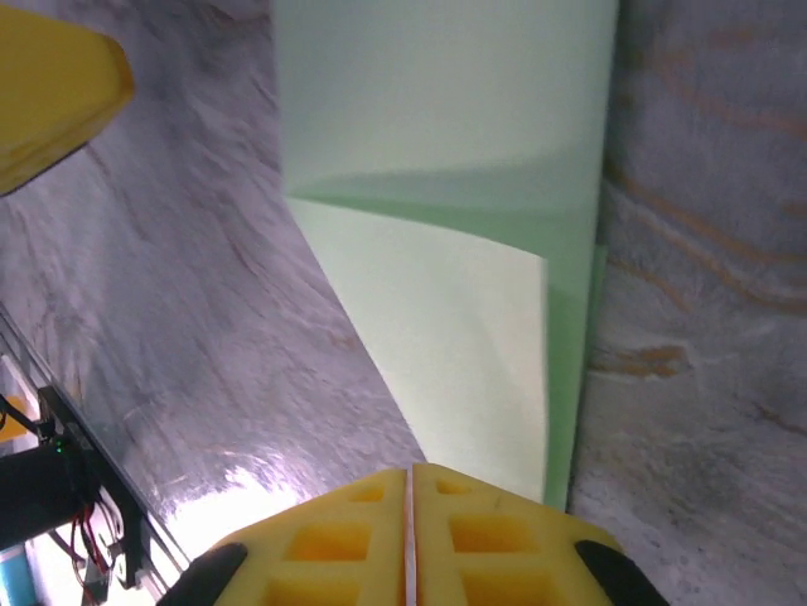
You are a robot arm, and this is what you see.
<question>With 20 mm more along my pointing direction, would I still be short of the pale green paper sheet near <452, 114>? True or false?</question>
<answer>True.</answer>
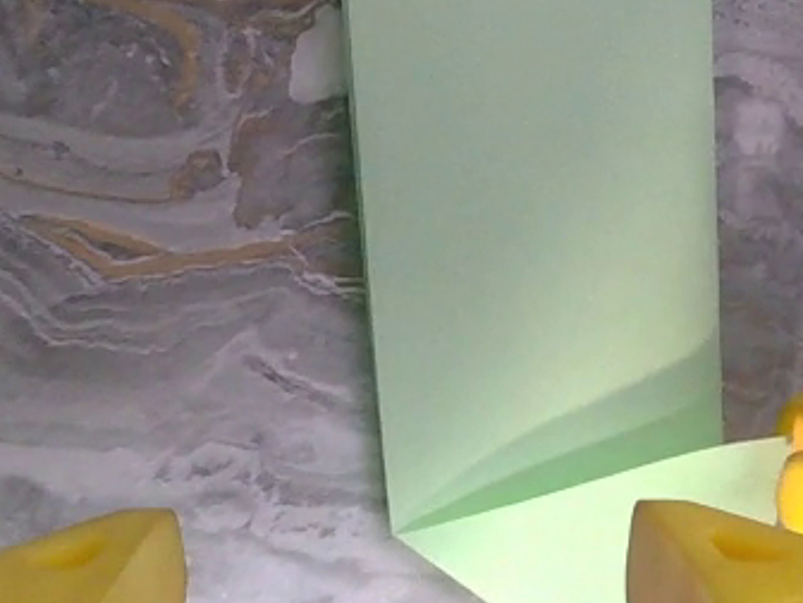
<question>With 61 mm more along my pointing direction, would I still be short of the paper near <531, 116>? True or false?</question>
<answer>True.</answer>
